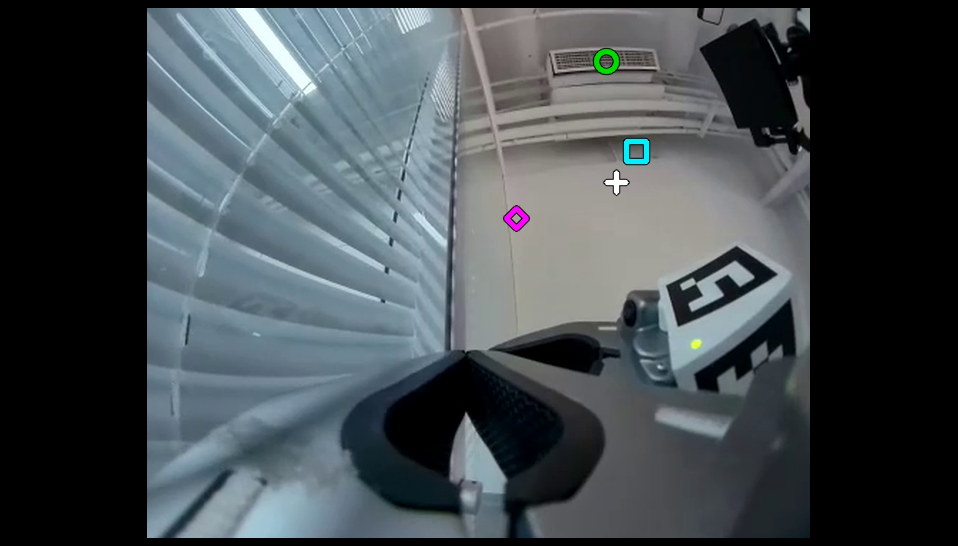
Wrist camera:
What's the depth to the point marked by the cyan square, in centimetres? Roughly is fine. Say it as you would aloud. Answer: One hundred seventy-eight centimetres.
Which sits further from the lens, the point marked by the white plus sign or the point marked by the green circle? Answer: The point marked by the white plus sign.
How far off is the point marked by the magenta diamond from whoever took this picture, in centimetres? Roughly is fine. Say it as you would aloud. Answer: One hundred eighty-two centimetres.
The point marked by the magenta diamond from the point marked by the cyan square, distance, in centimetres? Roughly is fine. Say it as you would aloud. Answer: One hundred fifty-four centimetres.
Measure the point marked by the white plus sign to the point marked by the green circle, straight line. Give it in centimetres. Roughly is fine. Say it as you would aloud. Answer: One hundred seven centimetres.
